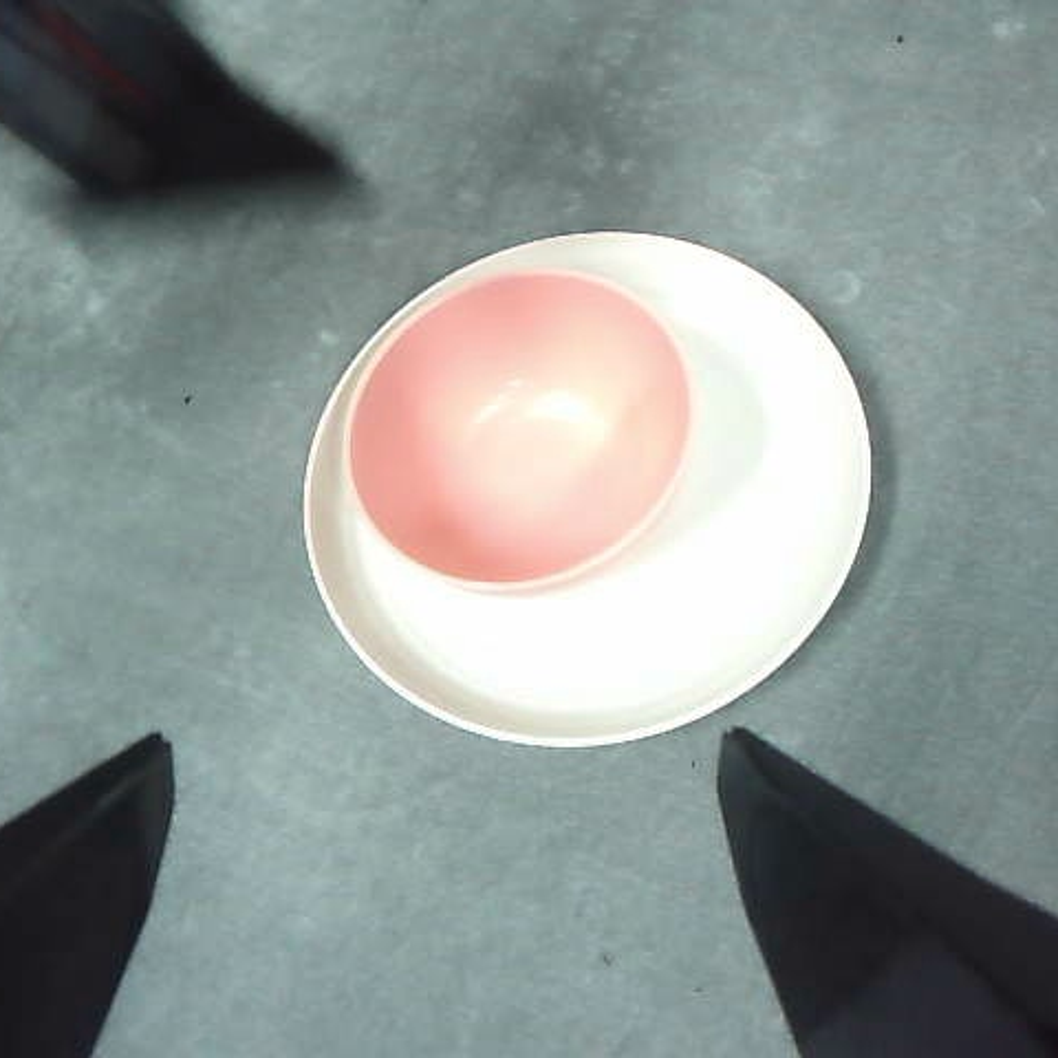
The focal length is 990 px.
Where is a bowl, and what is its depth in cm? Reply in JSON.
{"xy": [516, 430], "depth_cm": 40.0}
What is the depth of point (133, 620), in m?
0.405
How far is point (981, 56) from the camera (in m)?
0.414
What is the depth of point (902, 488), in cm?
35.0
